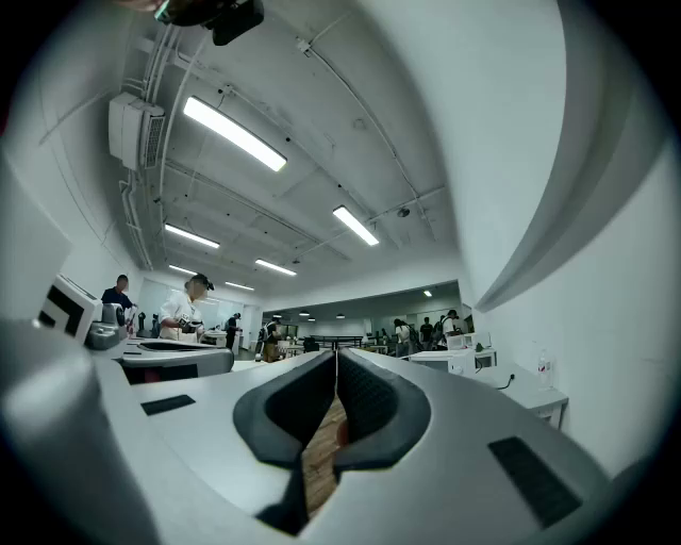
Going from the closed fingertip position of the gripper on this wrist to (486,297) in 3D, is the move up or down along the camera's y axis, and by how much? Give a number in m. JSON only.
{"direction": "down", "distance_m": 0.313}

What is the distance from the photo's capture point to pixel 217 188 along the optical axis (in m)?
2.243

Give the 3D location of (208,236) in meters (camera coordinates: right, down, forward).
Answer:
(-3.879, -0.928, 3.995)

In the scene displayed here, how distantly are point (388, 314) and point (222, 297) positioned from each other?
20.543 ft

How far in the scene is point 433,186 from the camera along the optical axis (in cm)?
207.5

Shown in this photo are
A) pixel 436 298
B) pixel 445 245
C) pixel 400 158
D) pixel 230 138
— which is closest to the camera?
pixel 230 138

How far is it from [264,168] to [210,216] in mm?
2254

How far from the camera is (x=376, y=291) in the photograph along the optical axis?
4.036 meters

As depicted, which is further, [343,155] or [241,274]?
[241,274]

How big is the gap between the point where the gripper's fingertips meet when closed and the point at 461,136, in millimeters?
1277

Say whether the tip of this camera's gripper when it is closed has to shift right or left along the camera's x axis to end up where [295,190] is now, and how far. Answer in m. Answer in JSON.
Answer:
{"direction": "left", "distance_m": 0.727}

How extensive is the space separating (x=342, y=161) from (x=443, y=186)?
1.512m

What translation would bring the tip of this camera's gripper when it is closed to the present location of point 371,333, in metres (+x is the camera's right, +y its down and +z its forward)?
(1.178, 2.251, 5.247)

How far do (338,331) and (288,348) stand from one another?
227.9 cm

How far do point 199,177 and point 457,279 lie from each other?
5.181 metres

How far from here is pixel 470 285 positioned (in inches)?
93.38

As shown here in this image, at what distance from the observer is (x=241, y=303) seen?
5.795 metres

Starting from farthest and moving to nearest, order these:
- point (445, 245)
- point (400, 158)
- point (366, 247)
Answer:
point (366, 247) → point (445, 245) → point (400, 158)

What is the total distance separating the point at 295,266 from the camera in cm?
579.0

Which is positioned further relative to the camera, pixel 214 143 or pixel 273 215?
pixel 273 215

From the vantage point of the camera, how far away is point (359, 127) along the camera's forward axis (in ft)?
5.035

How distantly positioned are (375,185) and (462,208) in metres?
1.352

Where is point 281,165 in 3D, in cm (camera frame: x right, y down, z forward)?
(-61.6, -110.9, 152.2)

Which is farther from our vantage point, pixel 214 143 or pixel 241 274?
pixel 241 274

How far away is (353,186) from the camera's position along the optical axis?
93.06 inches

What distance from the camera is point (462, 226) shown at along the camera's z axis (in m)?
1.807

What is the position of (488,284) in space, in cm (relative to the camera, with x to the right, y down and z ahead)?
(142.4, 15.9, 119.6)
